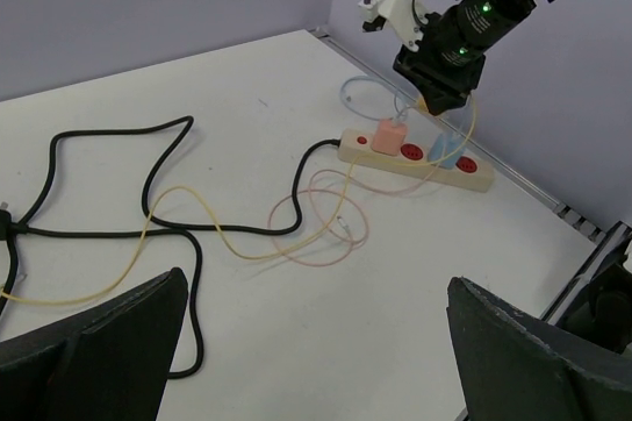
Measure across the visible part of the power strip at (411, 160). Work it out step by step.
Actual span ≈ 24.5 cm
Opposite edges: (341, 144), (492, 179)
Apparent span = sqrt((492 - 341)^2 + (179 - 144)^2) = 155 px
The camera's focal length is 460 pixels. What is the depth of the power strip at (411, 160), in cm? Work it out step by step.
Distance from the camera = focal length * actual span / apparent span = 460 * 24.5 / 155 = 72.7 cm
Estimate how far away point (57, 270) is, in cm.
48.3
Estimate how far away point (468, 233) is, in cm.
66.3
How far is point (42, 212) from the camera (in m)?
0.53
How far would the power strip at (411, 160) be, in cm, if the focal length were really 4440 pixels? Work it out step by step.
Distance from the camera = focal length * actual span / apparent span = 4440 * 24.5 / 155 = 701.8 cm
